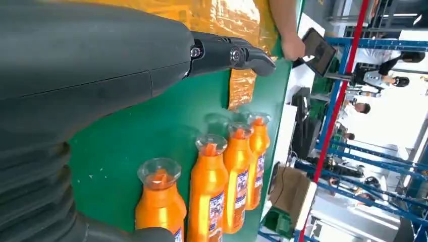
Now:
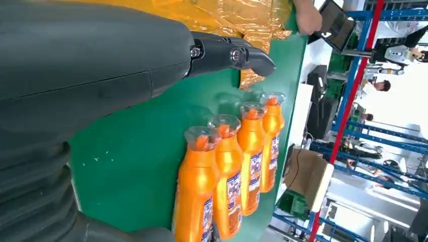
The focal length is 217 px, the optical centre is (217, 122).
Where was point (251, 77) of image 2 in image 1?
[239, 99]
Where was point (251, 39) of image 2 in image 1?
hidden
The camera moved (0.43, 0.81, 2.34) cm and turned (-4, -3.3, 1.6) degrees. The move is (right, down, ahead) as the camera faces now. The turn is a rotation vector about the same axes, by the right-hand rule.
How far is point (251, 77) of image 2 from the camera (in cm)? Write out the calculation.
Match in image 1: (239, 99)
Lens distortion: small
With the camera's turn undone = (239, 99) rotated by (4, 3.3, -1.6) degrees = (251, 83)
Shift in y = 83 - 77 = 6 px, too small to triangulate
Depth by eye: about 48.8 cm
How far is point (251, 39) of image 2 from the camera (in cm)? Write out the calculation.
Match in image 1: hidden, so can't triangulate
Depth by eye: about 43.7 cm
